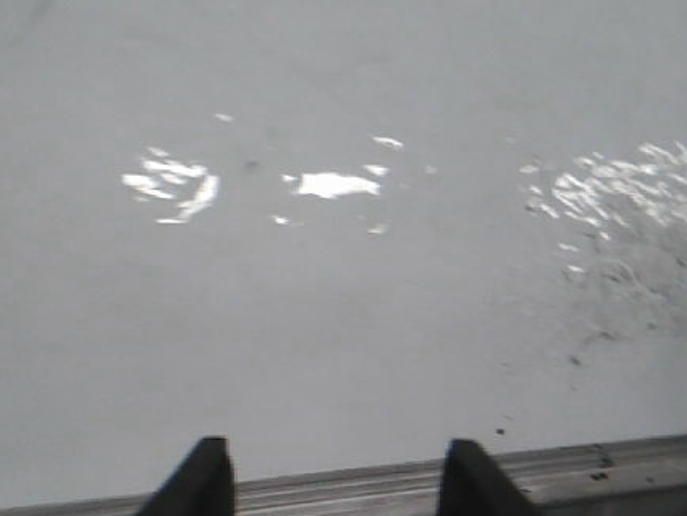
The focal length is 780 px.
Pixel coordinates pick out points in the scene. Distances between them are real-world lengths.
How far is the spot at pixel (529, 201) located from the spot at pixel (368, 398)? ~79 mm
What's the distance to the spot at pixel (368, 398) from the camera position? ~237 mm
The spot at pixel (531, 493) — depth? ~259 mm
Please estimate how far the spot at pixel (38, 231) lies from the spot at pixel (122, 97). ~40 mm
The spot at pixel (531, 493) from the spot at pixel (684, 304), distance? ~84 mm
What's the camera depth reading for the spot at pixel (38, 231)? ~198 mm
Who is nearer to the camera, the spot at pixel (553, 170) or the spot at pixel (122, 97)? the spot at pixel (122, 97)
